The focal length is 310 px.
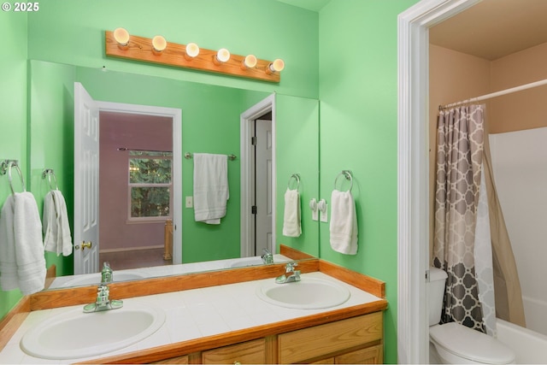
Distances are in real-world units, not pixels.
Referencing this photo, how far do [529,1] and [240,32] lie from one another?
170cm

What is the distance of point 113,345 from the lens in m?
1.04

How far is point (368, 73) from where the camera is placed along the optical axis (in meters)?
1.60

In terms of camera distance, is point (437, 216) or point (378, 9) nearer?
point (378, 9)

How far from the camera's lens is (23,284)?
101 cm

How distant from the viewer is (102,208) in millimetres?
1519

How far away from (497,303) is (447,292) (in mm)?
503

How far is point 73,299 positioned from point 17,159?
26.0 inches

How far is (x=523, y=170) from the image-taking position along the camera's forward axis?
2.52 meters

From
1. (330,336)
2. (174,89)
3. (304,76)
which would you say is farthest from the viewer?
(304,76)

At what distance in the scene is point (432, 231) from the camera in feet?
7.47

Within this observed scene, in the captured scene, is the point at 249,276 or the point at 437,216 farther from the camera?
the point at 437,216

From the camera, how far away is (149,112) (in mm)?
1607

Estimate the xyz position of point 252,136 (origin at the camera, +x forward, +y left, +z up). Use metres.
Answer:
(1.89, 0.13, 0.29)

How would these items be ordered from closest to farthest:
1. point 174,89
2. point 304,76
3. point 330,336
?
1. point 330,336
2. point 174,89
3. point 304,76

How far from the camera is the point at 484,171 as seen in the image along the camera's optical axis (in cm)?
201

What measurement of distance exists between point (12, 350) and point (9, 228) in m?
0.41

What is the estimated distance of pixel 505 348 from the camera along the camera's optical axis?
5.37 feet

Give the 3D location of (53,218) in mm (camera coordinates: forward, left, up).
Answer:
(1360, 981, -160)

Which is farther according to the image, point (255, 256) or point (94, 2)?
point (255, 256)

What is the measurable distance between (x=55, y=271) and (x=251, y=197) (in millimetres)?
1049

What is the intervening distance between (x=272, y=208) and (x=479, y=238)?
1.34m

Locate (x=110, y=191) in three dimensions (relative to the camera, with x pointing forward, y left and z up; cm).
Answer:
(153, 82, -4)
